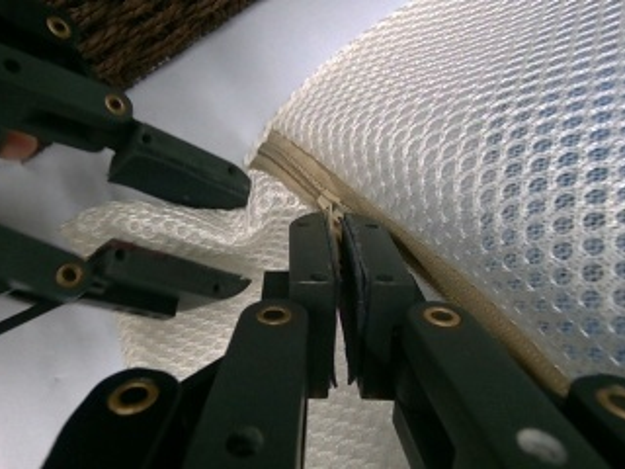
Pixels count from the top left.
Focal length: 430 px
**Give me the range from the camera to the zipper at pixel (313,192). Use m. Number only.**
0.125

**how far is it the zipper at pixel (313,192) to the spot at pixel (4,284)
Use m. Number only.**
0.079

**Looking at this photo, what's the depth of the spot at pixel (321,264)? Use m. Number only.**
0.082

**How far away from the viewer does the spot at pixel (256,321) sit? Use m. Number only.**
0.069

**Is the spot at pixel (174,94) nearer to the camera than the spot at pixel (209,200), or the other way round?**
spot at pixel (209,200)

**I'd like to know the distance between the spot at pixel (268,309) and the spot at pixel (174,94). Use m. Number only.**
0.137

